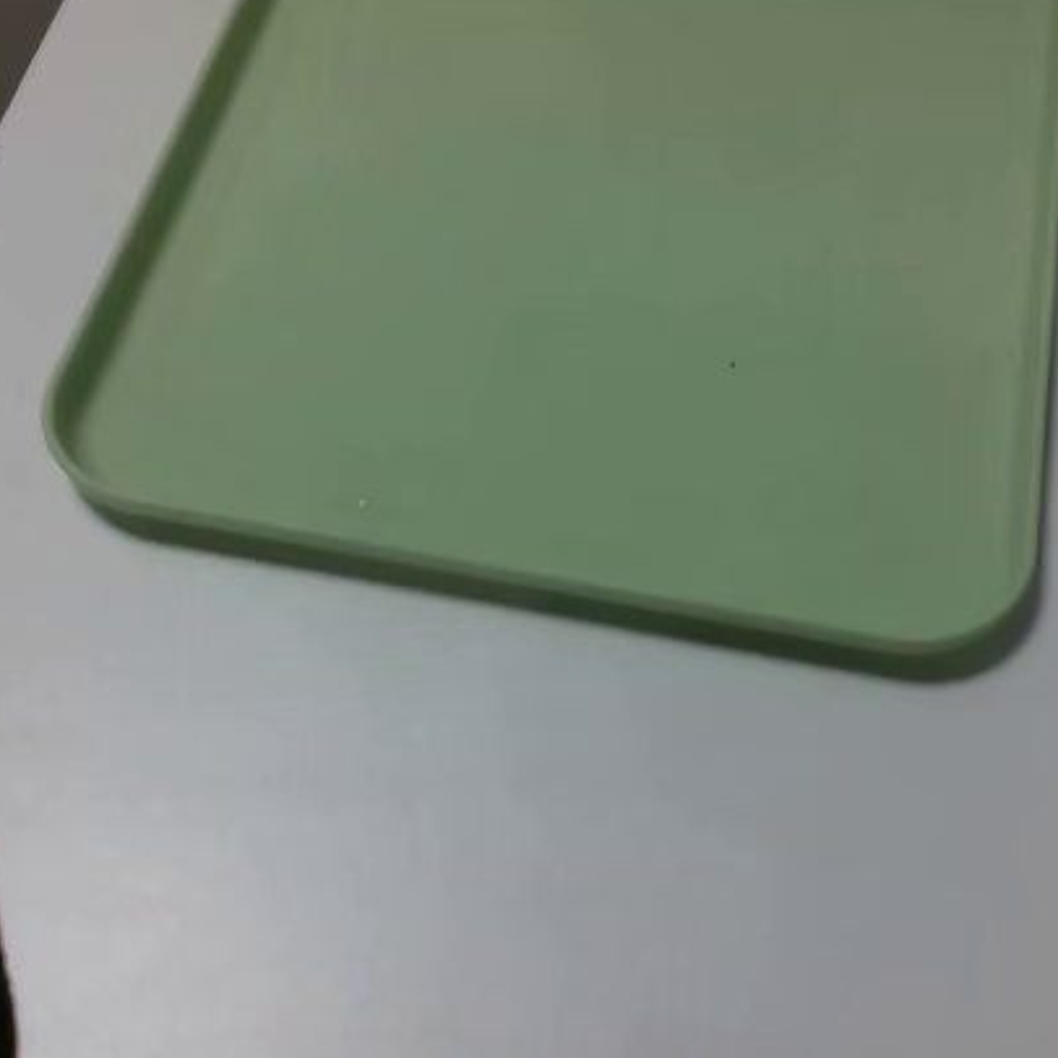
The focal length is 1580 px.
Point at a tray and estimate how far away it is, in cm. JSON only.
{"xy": [579, 264], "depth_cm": 44.5}
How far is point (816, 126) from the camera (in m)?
0.476
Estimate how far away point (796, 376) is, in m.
0.424
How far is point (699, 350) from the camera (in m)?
0.428
